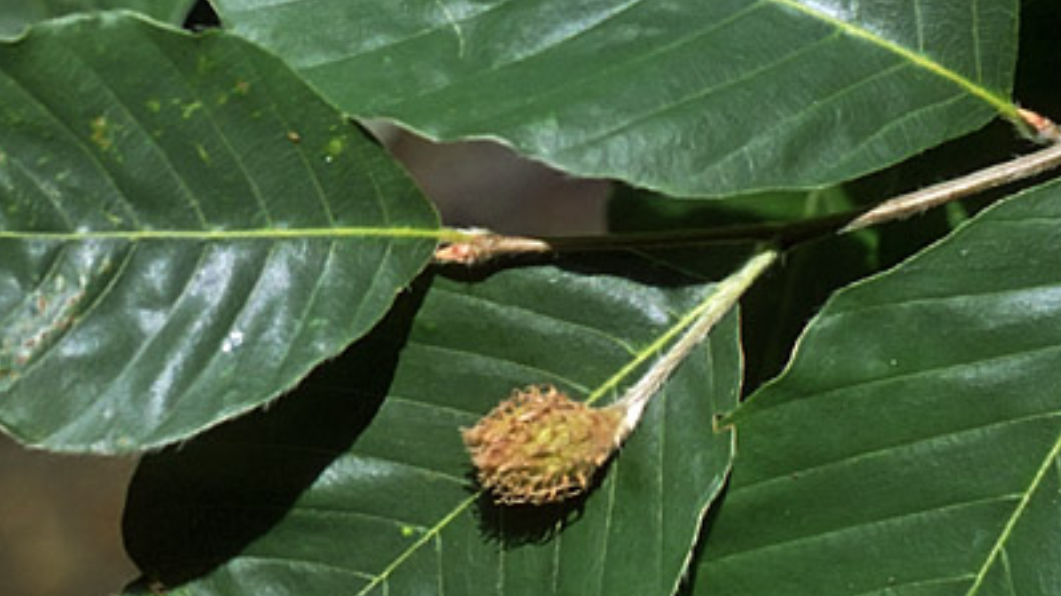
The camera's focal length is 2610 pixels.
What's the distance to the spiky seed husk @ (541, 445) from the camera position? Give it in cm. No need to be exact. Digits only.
28

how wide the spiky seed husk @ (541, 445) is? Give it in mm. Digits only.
16

